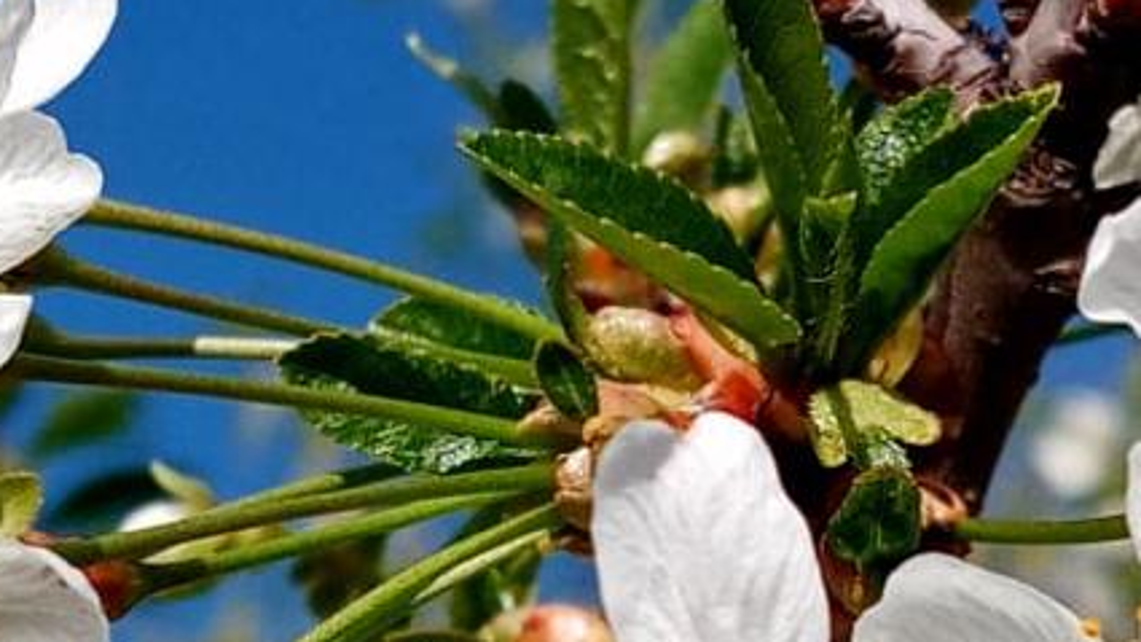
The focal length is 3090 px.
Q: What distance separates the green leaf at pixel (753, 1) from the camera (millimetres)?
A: 113mm
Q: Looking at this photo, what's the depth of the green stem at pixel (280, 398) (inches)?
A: 4.7in
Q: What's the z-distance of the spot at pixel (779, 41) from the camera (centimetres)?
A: 11.3cm
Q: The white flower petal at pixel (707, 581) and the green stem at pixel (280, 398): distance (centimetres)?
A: 2.2cm
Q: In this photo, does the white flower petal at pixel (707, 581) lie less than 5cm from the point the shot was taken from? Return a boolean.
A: False
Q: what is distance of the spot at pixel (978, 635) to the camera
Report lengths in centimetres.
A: 10.5cm
